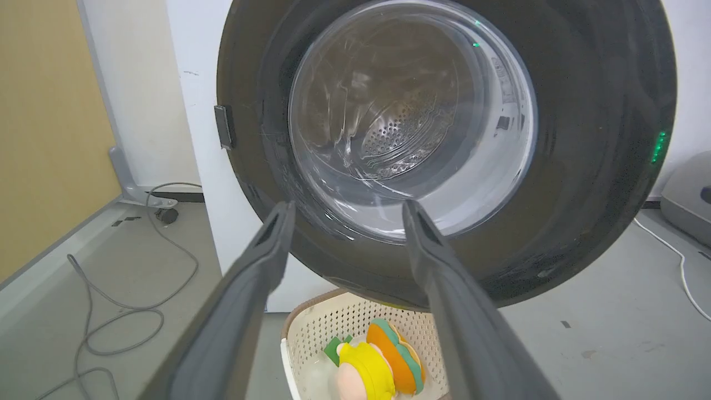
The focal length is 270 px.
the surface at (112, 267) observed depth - 768 mm.
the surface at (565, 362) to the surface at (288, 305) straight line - 639 mm.
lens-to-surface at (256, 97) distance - 375 mm.
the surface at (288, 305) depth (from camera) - 619 mm.
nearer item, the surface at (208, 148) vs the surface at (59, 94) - The surface at (208, 148).
